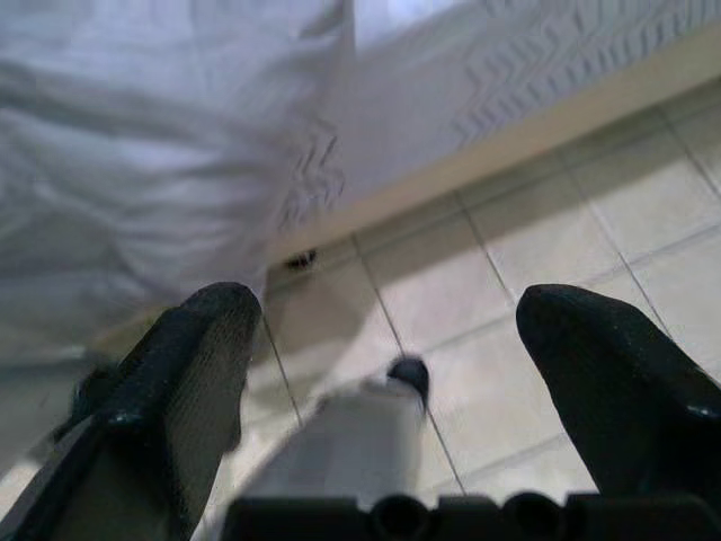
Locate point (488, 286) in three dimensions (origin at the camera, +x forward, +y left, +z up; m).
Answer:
(0.677, -0.191, -0.029)

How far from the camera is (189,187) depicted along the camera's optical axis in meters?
0.294

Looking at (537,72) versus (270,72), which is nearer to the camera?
(270,72)

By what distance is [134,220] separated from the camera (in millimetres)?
300

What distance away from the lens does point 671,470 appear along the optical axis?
0.062 m

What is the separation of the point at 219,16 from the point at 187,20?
17 millimetres

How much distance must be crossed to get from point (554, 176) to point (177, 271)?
0.596 metres

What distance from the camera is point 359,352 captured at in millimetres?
672

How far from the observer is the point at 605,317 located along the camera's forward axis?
78 mm

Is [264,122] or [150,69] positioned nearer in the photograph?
[150,69]

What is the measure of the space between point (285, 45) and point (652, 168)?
2.156 ft

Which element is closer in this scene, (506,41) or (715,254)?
(506,41)

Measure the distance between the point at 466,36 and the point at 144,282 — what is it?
0.342 metres

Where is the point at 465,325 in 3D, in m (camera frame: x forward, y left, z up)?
(0.669, -0.155, -0.085)

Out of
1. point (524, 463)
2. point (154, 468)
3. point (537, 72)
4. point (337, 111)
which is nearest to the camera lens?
point (154, 468)

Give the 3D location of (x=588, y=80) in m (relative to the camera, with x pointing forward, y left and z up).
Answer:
(0.481, -0.244, 0.199)

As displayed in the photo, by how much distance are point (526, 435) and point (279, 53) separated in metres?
0.573

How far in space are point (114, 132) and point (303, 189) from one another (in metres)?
0.197

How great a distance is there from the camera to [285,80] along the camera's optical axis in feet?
0.962

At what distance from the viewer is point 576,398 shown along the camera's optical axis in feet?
0.270

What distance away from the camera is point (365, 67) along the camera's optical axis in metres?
0.344

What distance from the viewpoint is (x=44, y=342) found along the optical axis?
0.441 meters

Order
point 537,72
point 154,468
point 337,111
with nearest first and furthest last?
point 154,468, point 337,111, point 537,72
